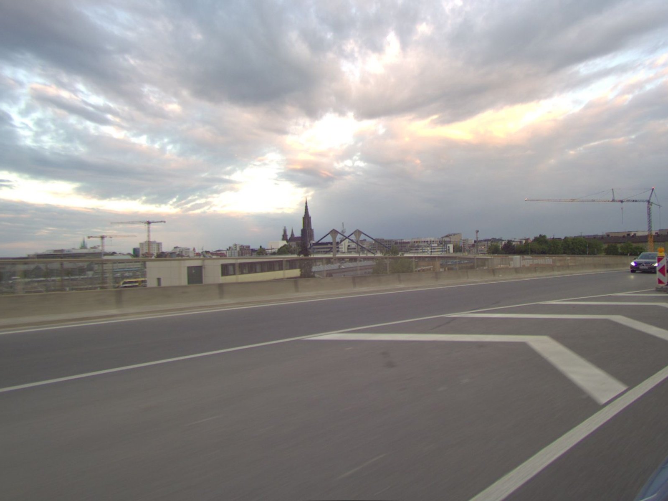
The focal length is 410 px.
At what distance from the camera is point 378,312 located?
9798mm

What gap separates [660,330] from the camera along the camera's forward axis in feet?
24.6

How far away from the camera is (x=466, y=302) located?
11.7 m

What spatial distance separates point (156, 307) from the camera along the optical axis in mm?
9906

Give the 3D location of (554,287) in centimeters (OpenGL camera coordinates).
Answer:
(882, -141, -1615)

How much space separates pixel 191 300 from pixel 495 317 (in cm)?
738

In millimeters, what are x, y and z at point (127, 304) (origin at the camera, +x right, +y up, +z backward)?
(-4720, -1179, -9758)

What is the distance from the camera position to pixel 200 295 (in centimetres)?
1091

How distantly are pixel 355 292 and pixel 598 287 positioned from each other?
1003cm

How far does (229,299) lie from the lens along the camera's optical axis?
11256 mm

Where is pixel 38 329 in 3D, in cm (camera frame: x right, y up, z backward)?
(-547, -140, -797)

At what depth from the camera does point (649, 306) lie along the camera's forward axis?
10.7 m

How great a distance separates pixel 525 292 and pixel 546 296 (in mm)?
685

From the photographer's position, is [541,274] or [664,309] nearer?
[664,309]

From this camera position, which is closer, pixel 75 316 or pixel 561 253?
pixel 75 316

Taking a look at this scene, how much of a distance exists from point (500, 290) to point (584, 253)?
26.7m

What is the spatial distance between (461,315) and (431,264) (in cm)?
1300

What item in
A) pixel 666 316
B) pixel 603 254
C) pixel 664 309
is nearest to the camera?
pixel 666 316

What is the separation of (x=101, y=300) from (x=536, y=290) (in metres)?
13.8

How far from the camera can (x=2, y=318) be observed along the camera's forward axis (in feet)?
27.2

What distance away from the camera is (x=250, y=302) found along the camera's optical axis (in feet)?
37.2

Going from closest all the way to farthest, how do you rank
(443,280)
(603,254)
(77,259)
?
(77,259), (443,280), (603,254)
